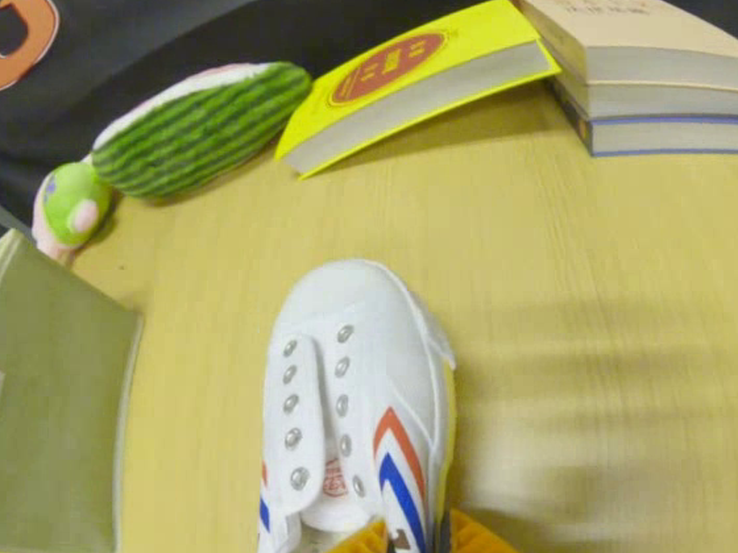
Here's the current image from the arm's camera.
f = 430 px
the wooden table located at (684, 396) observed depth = 18.4cm
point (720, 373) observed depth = 18.2cm
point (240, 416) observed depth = 28.0cm
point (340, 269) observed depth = 19.7cm
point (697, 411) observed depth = 17.6cm
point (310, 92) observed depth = 47.0cm
